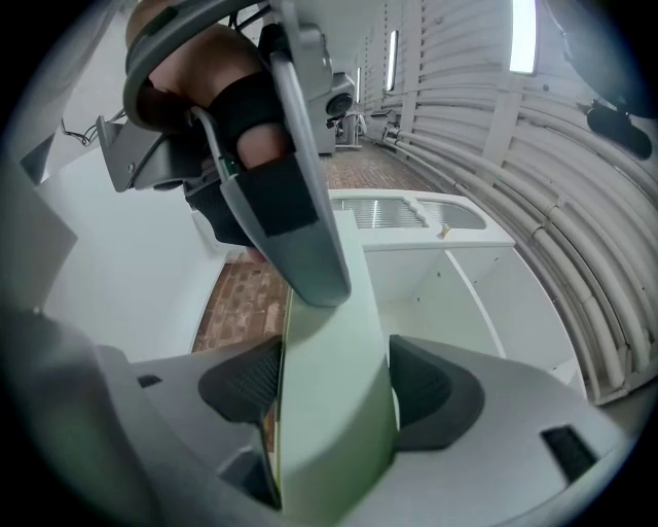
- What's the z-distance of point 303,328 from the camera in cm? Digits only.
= 8.7
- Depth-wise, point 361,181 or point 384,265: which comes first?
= point 384,265
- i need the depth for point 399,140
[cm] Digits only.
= 201.7
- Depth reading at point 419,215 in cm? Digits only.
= 38.8
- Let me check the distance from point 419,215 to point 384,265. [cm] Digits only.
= 18.7
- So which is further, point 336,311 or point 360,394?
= point 336,311
